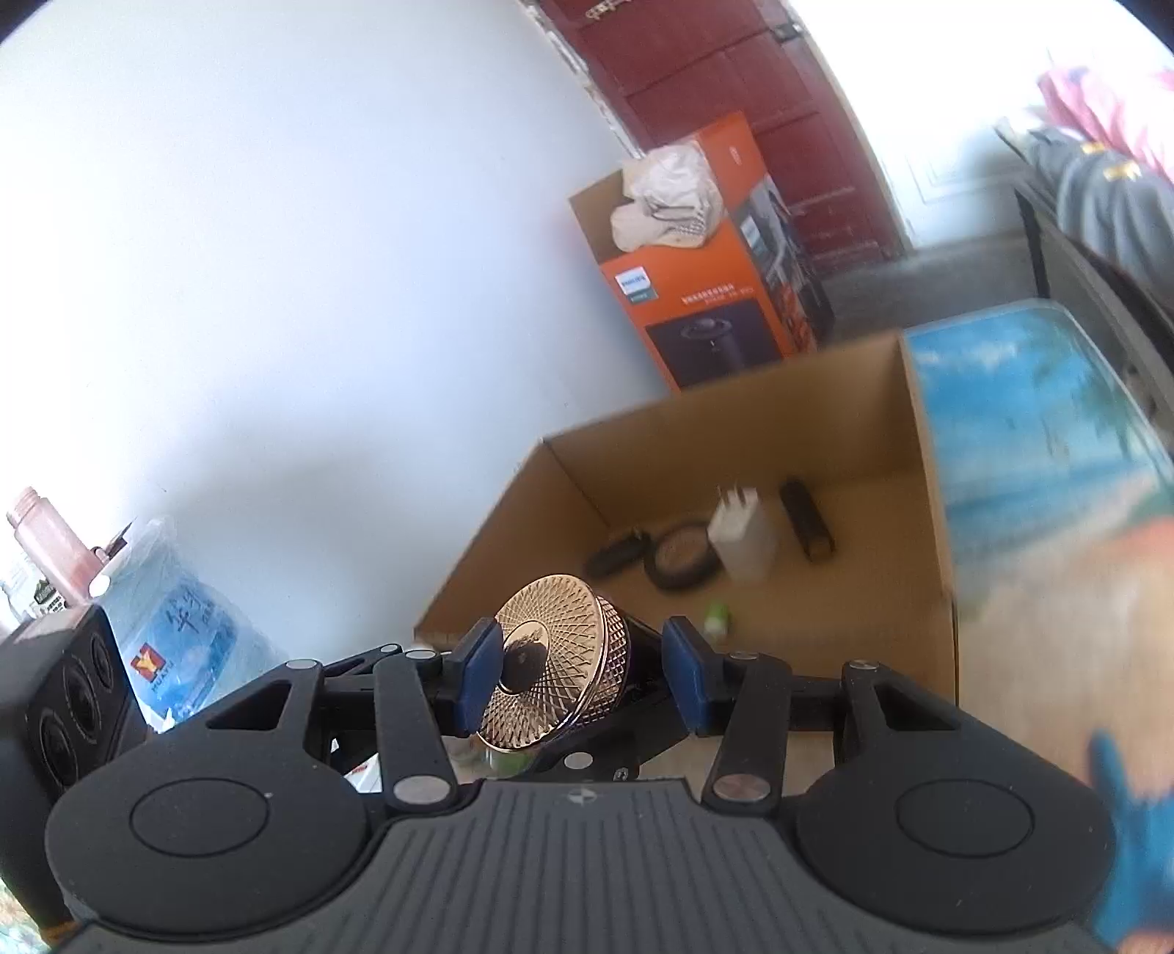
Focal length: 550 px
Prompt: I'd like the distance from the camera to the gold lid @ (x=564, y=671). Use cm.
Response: approx. 13.5 centimetres

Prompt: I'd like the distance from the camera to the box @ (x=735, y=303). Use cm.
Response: approx. 125.8 centimetres

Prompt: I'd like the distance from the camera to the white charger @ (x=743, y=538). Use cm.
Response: approx. 33.9 centimetres

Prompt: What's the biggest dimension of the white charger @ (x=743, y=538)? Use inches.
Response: approx. 2.6 inches

